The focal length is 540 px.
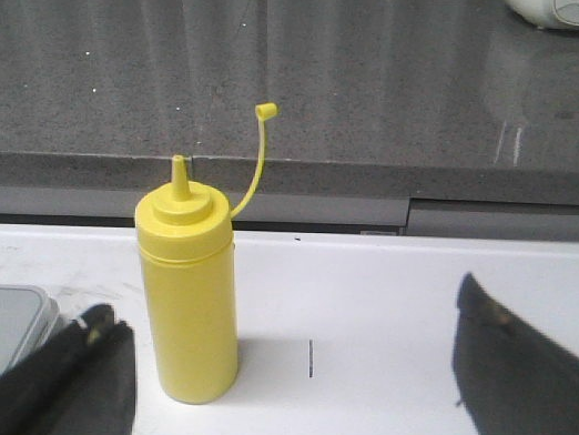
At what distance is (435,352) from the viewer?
0.474 metres

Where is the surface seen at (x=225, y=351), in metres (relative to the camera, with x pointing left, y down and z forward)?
(0.047, 0.098, 0.409)

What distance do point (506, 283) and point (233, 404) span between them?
0.952 feet

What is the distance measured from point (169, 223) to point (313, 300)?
0.218 metres

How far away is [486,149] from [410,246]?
12.7cm

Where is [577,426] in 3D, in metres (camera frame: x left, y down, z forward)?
(-0.037, 0.026, 0.072)

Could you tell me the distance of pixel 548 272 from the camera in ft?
1.825

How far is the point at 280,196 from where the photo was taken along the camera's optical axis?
575 mm

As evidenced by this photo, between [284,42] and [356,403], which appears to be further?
[284,42]

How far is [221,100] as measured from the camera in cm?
64.5

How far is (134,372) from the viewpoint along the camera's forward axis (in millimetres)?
119

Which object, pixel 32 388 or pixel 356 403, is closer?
pixel 32 388

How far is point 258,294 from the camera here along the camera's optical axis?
520 mm

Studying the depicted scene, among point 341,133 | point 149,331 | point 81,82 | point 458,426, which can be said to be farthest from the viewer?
point 81,82

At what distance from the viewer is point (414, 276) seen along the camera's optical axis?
54.7cm

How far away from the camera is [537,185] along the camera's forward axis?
0.544m

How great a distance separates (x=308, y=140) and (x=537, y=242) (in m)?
0.268

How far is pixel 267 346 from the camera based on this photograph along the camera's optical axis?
47.2 cm

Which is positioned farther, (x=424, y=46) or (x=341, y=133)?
(x=424, y=46)

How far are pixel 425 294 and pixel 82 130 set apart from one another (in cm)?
39.0

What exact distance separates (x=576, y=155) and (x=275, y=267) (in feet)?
1.063

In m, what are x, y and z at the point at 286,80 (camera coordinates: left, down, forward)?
(0.004, -0.177, 0.696)

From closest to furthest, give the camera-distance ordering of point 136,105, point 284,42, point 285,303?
point 285,303 → point 136,105 → point 284,42
